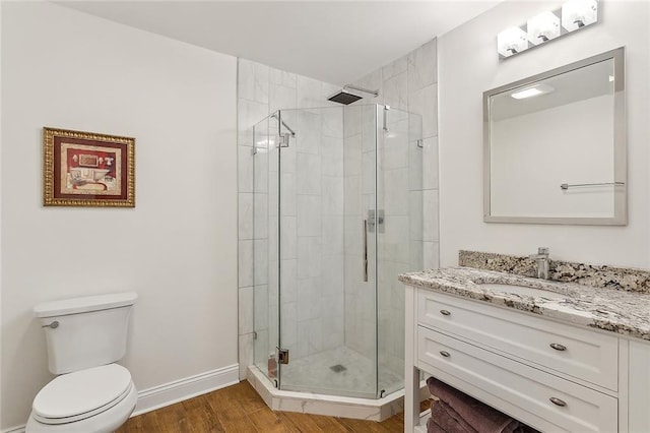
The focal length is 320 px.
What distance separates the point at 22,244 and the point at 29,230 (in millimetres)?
81

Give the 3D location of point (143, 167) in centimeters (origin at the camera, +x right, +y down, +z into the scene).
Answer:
(-117, -32, 209)

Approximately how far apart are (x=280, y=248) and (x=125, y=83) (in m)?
1.44

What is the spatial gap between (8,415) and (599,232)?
3086 millimetres

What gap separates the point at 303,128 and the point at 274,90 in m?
0.54

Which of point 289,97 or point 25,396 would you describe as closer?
point 25,396

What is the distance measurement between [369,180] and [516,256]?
101cm

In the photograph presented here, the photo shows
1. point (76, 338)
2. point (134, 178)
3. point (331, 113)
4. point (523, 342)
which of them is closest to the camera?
point (523, 342)

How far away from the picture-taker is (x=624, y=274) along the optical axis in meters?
1.38

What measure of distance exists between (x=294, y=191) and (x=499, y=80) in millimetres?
1445

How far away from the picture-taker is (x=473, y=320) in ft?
4.54

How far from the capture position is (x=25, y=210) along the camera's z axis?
1.75 meters

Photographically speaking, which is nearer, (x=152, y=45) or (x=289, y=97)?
(x=152, y=45)

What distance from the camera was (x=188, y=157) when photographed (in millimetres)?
2244

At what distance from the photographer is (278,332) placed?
227 centimetres

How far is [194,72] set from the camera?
2.28m

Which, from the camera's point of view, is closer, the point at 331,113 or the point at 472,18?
the point at 472,18

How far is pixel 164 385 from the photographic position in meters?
2.15

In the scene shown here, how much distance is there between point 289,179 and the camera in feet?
7.61

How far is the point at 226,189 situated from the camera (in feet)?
7.90

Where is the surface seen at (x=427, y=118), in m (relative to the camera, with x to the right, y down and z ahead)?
(0.71, -0.68, 2.25)

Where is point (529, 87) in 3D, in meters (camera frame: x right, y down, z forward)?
(1.08, -0.68, 1.71)

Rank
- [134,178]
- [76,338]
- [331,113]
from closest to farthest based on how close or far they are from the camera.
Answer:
[76,338], [134,178], [331,113]
